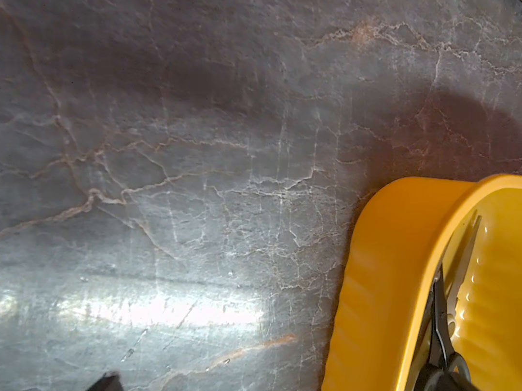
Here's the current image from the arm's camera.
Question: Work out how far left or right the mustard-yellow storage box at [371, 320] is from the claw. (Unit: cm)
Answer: 4.7 cm right

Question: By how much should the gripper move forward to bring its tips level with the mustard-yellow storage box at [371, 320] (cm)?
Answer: about 6.3 cm

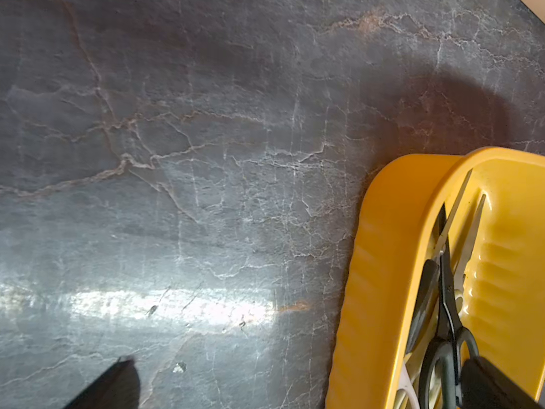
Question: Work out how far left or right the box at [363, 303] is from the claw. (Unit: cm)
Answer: 3.8 cm right

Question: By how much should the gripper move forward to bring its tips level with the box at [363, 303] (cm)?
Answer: about 8.5 cm

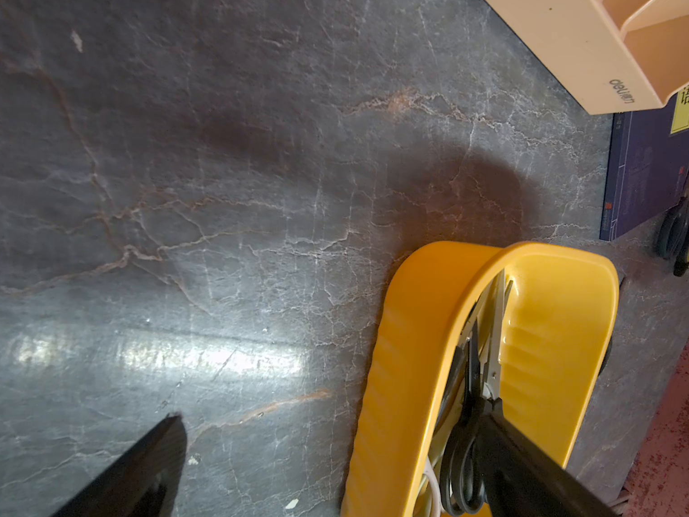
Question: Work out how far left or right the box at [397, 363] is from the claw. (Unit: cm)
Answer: 3.6 cm right

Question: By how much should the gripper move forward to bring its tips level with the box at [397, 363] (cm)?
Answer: about 6.1 cm

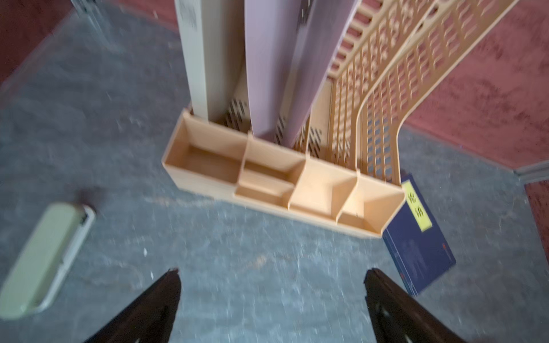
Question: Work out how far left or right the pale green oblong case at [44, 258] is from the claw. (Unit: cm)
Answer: 23.3 cm left

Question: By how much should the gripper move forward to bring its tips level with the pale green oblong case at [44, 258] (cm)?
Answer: about 7.5 cm

